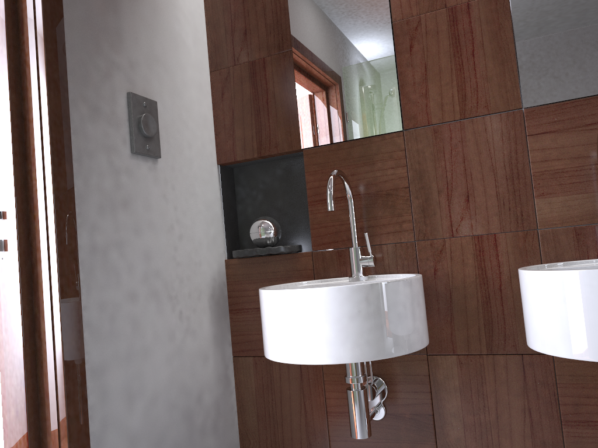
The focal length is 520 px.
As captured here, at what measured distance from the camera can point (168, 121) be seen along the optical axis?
1515 millimetres

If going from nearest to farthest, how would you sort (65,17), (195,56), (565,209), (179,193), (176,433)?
1. (65,17)
2. (565,209)
3. (176,433)
4. (179,193)
5. (195,56)

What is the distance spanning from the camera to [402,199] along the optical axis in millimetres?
1476

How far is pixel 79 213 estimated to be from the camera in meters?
1.17

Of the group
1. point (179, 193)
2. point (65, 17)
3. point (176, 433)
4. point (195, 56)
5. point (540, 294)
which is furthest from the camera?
point (195, 56)

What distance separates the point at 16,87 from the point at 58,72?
9 centimetres

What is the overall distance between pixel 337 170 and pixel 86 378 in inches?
31.0

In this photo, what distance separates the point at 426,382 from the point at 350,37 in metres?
1.02

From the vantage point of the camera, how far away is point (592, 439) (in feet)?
4.17

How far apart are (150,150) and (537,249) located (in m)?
1.05

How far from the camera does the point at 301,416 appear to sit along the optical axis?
1.59 m

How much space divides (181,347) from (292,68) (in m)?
0.91

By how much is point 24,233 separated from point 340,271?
842mm

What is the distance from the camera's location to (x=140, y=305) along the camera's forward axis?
1.32 metres

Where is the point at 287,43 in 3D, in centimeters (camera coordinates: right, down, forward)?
(-4, -57, 164)

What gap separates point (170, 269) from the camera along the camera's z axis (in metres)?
1.45

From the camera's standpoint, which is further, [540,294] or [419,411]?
[419,411]

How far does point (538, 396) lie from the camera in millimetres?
1321

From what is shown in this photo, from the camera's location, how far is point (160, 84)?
150 centimetres

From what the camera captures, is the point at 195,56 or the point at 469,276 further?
the point at 195,56

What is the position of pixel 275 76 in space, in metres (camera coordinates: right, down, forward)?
(-0.08, -0.47, 1.65)

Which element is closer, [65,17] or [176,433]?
[65,17]

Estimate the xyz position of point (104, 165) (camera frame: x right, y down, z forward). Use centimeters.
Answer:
(-47, -14, 126)
